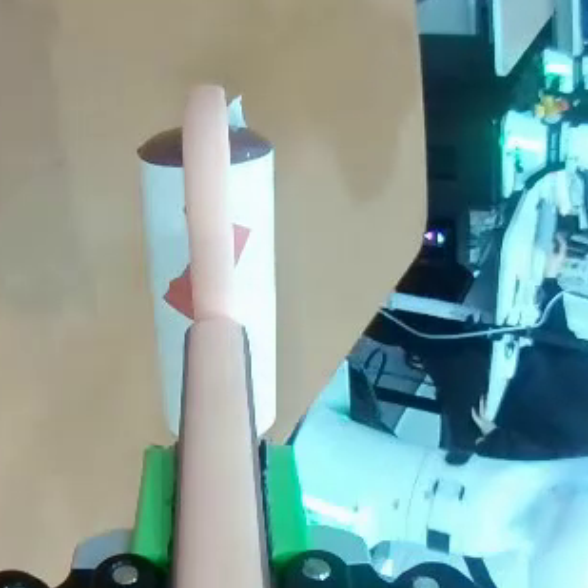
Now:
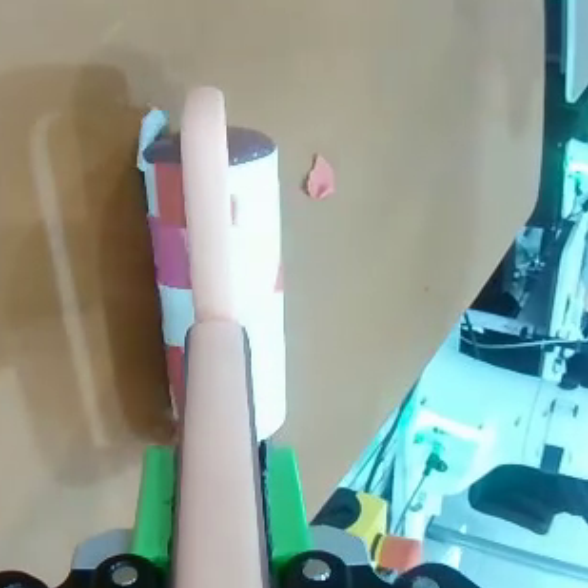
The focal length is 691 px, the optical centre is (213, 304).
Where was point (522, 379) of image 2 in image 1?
[406, 449]
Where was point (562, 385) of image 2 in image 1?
[449, 458]
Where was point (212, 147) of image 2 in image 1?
moved
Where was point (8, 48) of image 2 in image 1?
out of view
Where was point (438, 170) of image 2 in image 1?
hidden
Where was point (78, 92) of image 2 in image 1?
out of view
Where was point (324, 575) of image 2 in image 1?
on the gripper
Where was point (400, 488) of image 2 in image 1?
hidden
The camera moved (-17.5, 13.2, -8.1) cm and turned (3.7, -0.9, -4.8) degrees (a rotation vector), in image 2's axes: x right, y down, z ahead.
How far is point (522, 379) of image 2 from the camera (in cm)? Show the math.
Same point in image 1: (406, 449)
Lens distortion: too large to triangulate
Depth: about 78.7 cm
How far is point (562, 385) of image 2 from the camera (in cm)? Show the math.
Same point in image 1: (449, 458)
Lens distortion: too large to triangulate
Depth: about 75.5 cm
